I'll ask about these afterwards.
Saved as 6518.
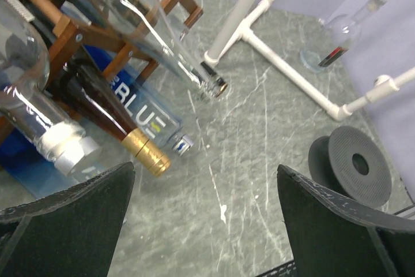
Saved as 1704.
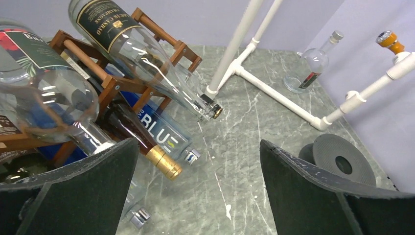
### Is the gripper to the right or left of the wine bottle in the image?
Right

